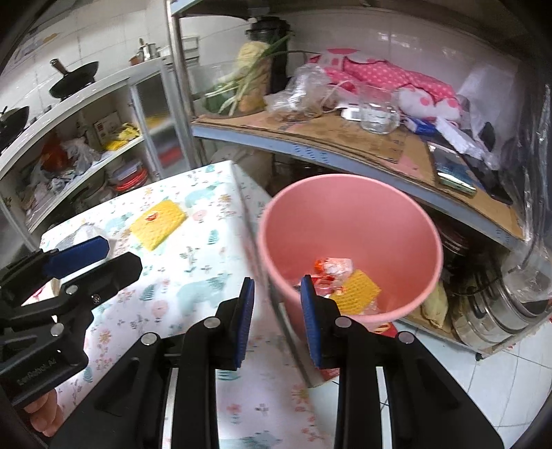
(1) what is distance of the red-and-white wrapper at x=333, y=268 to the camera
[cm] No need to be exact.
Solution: The camera sees the red-and-white wrapper at x=333, y=268 at a depth of 38 centimeters.
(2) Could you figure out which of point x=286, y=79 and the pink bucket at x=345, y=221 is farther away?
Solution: From the camera's viewpoint, the farther of point x=286, y=79 and the pink bucket at x=345, y=221 is point x=286, y=79.
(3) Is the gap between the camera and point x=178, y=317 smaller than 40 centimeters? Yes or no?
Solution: yes
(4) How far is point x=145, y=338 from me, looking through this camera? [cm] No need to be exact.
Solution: From where the picture was taken, point x=145, y=338 is about 6 centimeters away.
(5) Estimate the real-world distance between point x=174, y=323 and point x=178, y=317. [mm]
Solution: The actual distance between point x=174, y=323 and point x=178, y=317 is close to 7 millimeters.
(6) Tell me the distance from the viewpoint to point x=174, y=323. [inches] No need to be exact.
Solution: Along the camera's viewing axis, point x=174, y=323 is 7 inches out.
